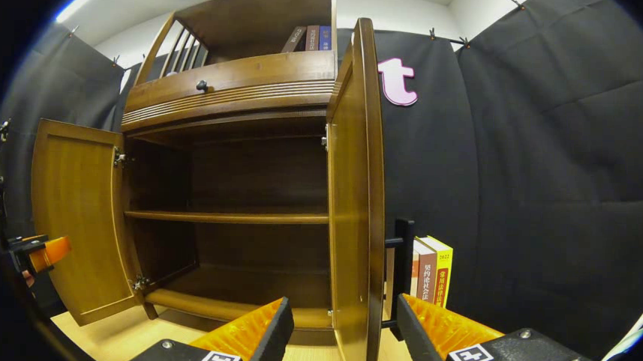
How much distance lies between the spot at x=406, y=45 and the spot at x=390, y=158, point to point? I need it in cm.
71.2
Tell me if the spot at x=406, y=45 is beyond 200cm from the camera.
no
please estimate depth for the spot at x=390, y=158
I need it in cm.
96.0
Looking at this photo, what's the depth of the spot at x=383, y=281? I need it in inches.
5.9
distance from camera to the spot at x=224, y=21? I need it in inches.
27.0
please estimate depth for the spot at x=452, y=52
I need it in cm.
98.2
